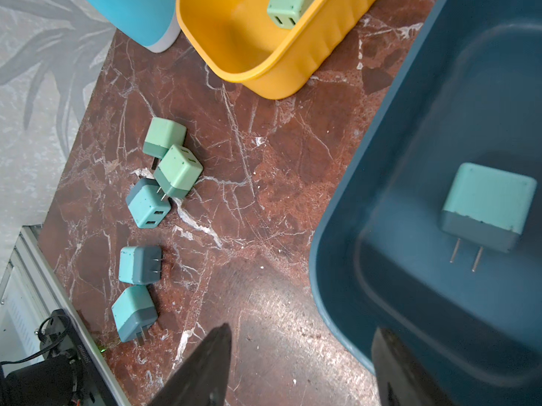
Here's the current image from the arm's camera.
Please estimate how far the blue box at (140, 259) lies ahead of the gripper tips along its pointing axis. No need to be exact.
around 167 mm
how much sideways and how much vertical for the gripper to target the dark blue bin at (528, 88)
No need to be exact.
right by 155 mm, up by 72 mm
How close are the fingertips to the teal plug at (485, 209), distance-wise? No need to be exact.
around 134 mm
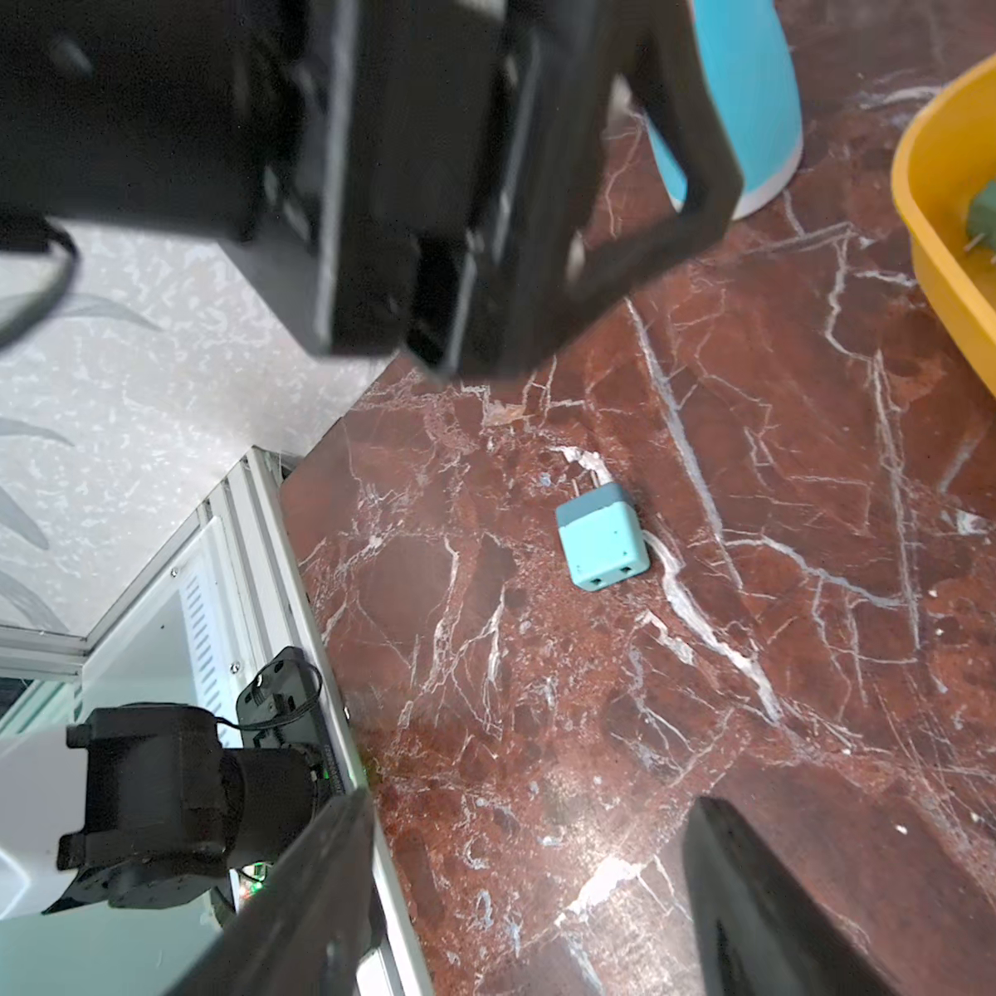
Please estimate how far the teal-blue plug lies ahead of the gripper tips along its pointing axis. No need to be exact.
around 202 mm
